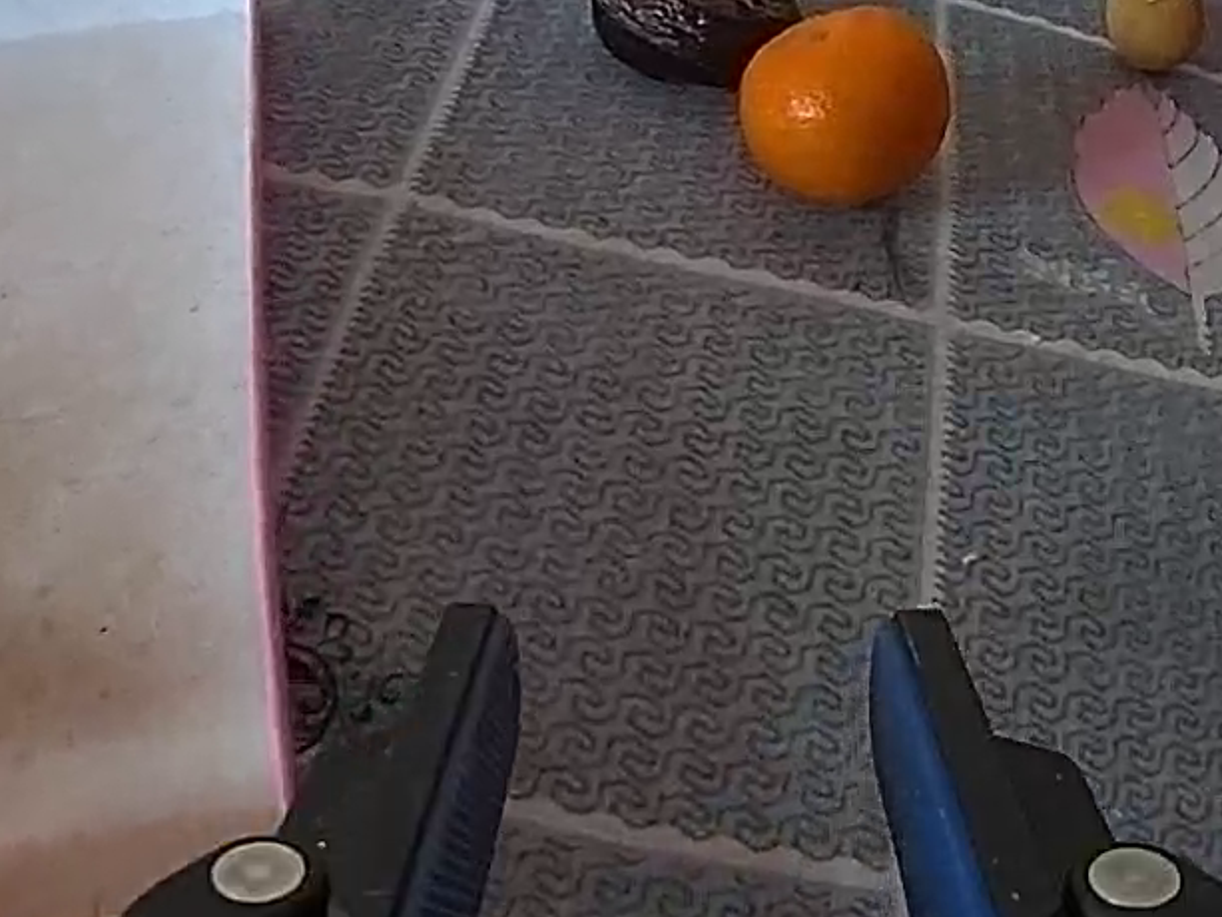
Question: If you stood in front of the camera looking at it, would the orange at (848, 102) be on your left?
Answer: yes

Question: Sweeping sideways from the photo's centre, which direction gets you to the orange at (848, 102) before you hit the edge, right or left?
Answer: right

